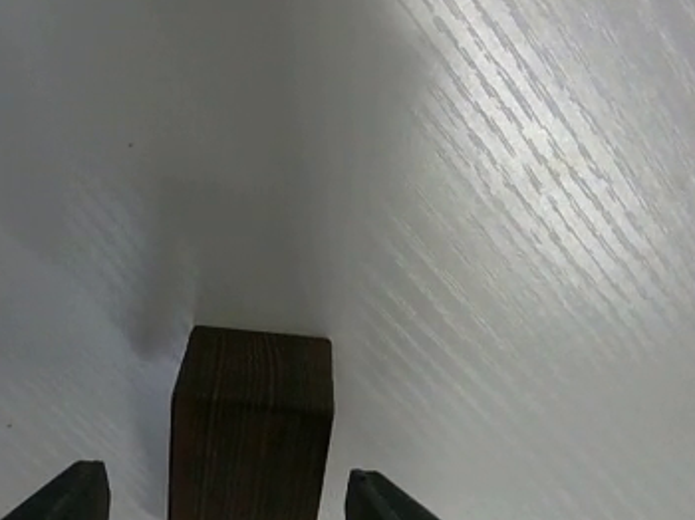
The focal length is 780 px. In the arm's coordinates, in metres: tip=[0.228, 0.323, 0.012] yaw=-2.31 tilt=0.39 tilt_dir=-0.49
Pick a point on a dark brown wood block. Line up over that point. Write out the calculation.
Dark brown wood block: pixel (251, 479)
Spot straight below the gripper: (220, 486)
Offset right in the image ≈ 0.006 m
Offset up in the image ≈ 0.004 m
Image right, in the arm's axes = (cos(yaw), sin(yaw)) = (cos(-2.31), sin(-2.31)) = (-0.674, -0.739)
Image up, in the arm's axes = (-sin(yaw), cos(yaw)) = (0.739, -0.674)
Move = offset right × image right + offset up × image up = 0.006 × (-0.674, -0.739) + 0.004 × (0.739, -0.674) = (-0.001, -0.007) m
New position = tip + move = (0.228, 0.323) + (-0.001, -0.007) = (0.227, 0.316) m
Distance to move = √((-0.001)² + (-0.007)²) = 0.007 m
Lined up before the move (within 0.02 m)? 0.007 < 0.02, so yes
